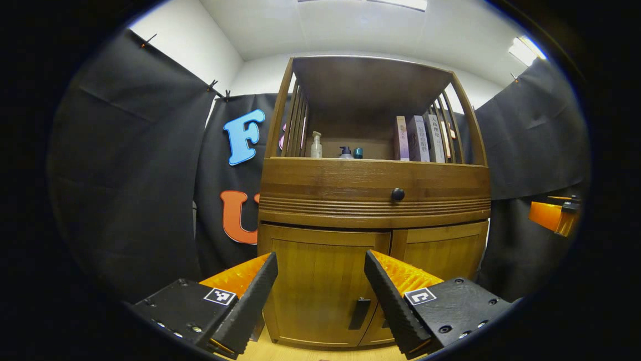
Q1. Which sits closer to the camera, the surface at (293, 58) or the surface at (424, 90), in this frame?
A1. the surface at (293, 58)

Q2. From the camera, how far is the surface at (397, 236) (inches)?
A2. 12.2 inches

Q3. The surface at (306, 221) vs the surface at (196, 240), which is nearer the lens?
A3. the surface at (306, 221)

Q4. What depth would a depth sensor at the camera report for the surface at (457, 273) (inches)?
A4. 10.6 inches

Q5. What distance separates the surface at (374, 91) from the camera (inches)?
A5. 24.3 inches

